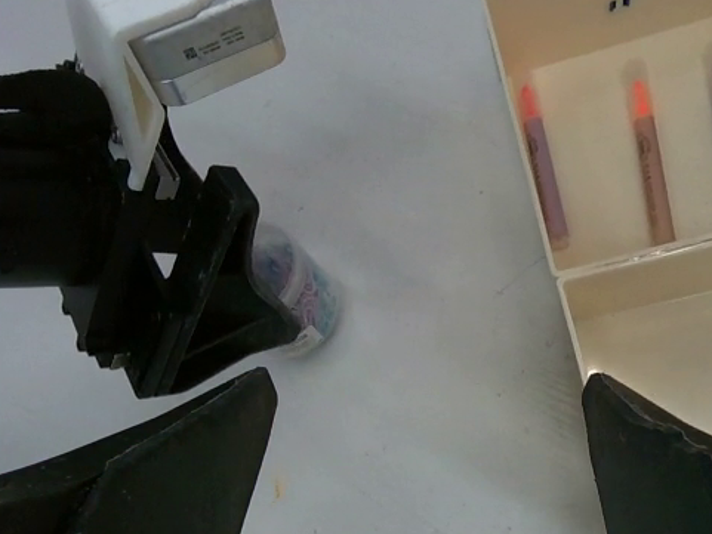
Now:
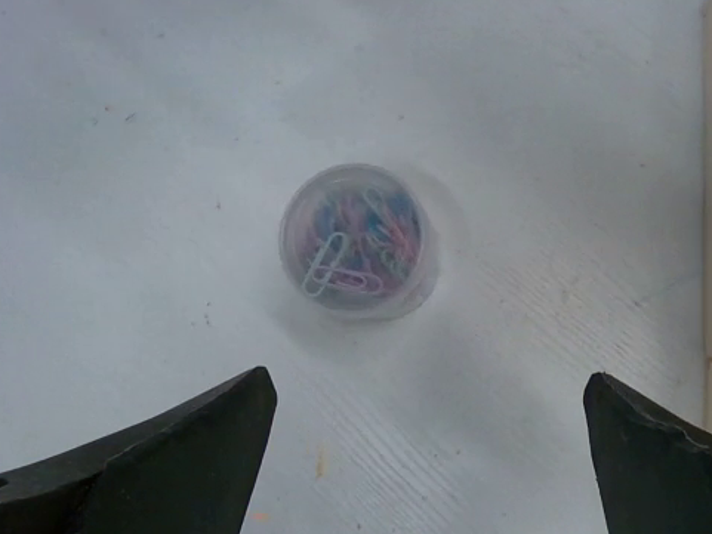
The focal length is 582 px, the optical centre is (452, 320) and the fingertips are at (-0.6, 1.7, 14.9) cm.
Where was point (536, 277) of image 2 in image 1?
[418, 294]
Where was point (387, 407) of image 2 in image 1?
[322, 426]
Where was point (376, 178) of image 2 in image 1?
[267, 234]
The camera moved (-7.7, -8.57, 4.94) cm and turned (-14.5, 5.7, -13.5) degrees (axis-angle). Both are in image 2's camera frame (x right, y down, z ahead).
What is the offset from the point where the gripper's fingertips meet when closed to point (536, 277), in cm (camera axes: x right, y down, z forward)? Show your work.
Same point in image 1: (418, 294)
Lens distortion: small
Corrected for the turn = (418, 294) rotated by (14.5, -5.7, 13.5) degrees = (382, 127)
Parallax in x = 382 - 536 = -154 px
Pixels from centre = 382 - 452 = -70 px
Depth = (focal length * move right - pixels from centre * move ahead) / parallax = (582 * (-7.7) - (-70) * 4.94) / (-154) = (-4481.4 - (-345.8)) / (-154) = -4135.6 / (-154) = 26.9 cm
Right of the camera = (x - centre x) * depth / focal length = (536 - 452) * 26.9 / 582 = 3.9 cm
Down from the camera = (y - centre y) * depth / focal length = (277 - 320) * 26.9 / 582 = -2.0 cm
Offset = (right, down, depth) - fingertips = (3.9, -2.0, 26.9) - (-0.6, 1.7, 14.9) = (4.5, -3.7, 12.0) cm
Would closing now pinch that exact spot? no
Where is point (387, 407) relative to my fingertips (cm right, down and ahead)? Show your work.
Same point in image 1: (322, 426)
Lens distortion: small
Corrected for the turn = (322, 426) rotated by (14.5, -5.7, 13.5) degrees = (257, 239)
Parallax in y = 239 - 407 = -168 px
Pixels from centre = 239 - 320 = -81 px
Depth = (focal length * move down - pixels from centre * move ahead) / parallax = (582 * (-8.57) - (-81) * 4.94) / (-168) = (-4987.74 - (-400.14)) / (-168) = -4587.6 / (-168) = 27.3 cm
Right of the camera = (x - centre x) * depth / focal length = (387 - 452) * 27.3 / 582 = -3.0 cm
Down from the camera = (y - centre y) * depth / focal length = (407 - 320) * 27.3 / 582 = 4.1 cm
Offset = (right, down, depth) - fingertips = (-3.0, 4.1, 27.3) - (-0.6, 1.7, 14.9) = (-2.4, 2.4, 12.4) cm
Would closing now pinch that exact spot? no
